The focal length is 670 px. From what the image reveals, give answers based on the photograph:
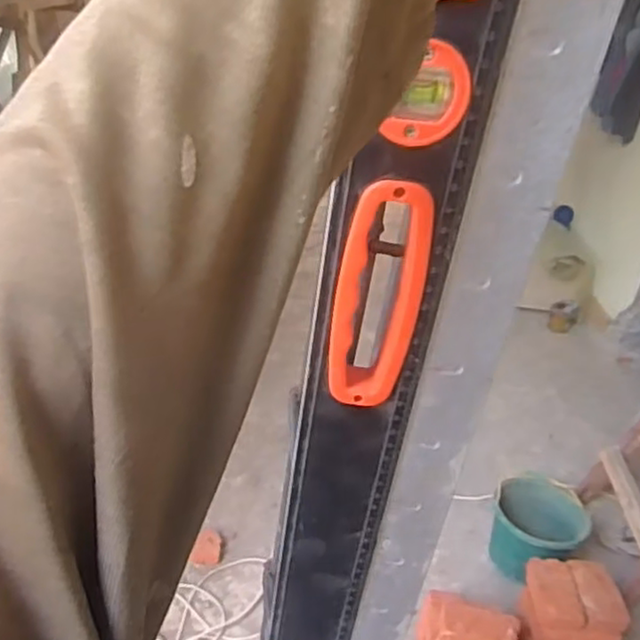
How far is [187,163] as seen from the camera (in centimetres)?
14.9

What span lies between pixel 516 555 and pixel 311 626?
1660 millimetres

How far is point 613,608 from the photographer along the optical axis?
1.720 meters

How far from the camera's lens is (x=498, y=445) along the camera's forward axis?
250.1 centimetres

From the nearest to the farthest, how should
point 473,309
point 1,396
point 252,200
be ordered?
1. point 1,396
2. point 252,200
3. point 473,309

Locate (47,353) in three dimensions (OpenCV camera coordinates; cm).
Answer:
(-5.8, 0.7, 14.0)

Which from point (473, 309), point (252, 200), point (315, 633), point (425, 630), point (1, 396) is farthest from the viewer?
point (425, 630)

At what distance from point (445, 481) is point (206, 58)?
30.5 cm

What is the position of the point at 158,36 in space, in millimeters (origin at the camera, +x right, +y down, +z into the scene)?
(-35, -60, 147)

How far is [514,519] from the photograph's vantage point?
2.012m

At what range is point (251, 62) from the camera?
0.509 ft

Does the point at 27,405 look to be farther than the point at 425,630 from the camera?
No

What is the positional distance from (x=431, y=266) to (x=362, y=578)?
230mm

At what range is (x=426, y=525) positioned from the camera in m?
0.416

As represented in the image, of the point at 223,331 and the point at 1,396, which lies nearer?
the point at 1,396

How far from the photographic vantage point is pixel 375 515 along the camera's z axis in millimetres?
410

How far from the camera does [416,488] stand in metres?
0.401

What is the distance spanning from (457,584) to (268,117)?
213.5 cm

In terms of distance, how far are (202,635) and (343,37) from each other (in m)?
1.832

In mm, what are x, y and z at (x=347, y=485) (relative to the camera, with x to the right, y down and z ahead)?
(17, 100, 401)

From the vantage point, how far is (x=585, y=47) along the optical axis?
281 mm

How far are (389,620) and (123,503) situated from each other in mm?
373

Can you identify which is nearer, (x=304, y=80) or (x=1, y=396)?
(x=1, y=396)
